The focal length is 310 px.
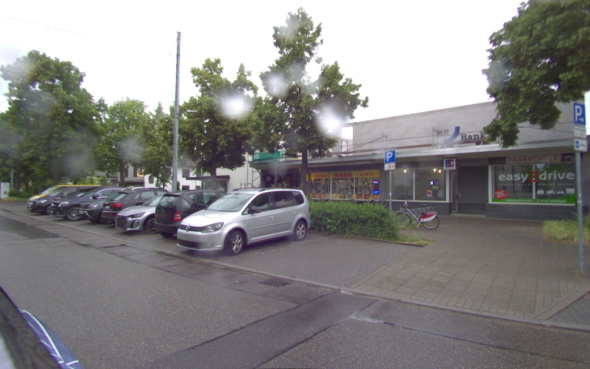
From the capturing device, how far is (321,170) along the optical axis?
24337 millimetres

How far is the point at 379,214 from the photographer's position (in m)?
10.3

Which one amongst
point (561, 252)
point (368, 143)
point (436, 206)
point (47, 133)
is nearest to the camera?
point (561, 252)

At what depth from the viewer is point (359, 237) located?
33.3ft

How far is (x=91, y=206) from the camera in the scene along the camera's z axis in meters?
13.9

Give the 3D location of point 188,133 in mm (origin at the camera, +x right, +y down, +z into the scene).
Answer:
(-6702, -3196, 20198)

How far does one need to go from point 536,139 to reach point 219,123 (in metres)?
19.1

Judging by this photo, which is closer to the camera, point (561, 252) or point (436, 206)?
point (561, 252)

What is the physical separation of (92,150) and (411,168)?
3020 centimetres

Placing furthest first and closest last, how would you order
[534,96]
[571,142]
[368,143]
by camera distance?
[368,143]
[571,142]
[534,96]

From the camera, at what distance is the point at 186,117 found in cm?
2091

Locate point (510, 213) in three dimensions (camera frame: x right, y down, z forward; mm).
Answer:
(11764, 1578, 16418)

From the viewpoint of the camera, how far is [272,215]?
337 inches

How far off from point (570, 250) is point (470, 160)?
1078cm

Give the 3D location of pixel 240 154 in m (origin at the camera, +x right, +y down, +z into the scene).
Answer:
(-3.87, -2.18, 23.89)

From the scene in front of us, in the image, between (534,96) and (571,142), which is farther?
(571,142)

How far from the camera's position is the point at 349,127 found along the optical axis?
2280 cm

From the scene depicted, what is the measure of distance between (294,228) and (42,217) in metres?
18.2

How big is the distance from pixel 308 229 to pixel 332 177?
46.9 ft

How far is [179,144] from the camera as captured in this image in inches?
889

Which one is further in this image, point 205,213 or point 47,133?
point 47,133

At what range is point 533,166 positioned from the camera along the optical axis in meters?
18.8

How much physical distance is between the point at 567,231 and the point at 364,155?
12645mm
